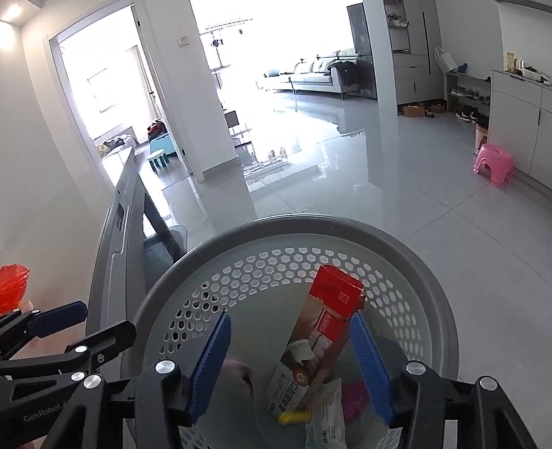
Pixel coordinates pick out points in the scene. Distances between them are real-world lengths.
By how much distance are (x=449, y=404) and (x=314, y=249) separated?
21.4 cm

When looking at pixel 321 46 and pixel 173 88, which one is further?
pixel 321 46

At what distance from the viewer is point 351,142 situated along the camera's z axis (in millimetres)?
2288

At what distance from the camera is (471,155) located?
68.49 inches

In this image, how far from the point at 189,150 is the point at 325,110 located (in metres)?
2.148

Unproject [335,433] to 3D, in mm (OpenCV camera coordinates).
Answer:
(73, 262, 242)

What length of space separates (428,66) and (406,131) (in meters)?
1.448

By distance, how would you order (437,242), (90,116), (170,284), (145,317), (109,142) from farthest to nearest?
(90,116) → (109,142) → (437,242) → (170,284) → (145,317)

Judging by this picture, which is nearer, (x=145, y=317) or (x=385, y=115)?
(x=145, y=317)

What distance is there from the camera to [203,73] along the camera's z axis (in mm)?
1871

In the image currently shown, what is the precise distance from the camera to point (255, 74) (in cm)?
541.9

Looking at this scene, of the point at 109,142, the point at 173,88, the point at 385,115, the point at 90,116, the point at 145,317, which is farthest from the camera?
the point at 90,116

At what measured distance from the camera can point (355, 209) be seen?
4.784 feet

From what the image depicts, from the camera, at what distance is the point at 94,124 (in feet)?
14.125

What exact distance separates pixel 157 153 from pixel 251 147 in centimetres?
136.7

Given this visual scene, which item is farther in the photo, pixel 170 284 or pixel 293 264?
pixel 293 264

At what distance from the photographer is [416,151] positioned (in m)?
1.920

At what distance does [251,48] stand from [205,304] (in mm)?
6377

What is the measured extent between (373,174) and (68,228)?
1.774 m

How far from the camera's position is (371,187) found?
161.6cm

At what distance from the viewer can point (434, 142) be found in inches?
79.29

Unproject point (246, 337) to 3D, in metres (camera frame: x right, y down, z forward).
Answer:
(-0.039, 0.140, 0.301)

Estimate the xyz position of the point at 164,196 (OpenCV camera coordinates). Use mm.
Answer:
(-1066, -294, 2313)
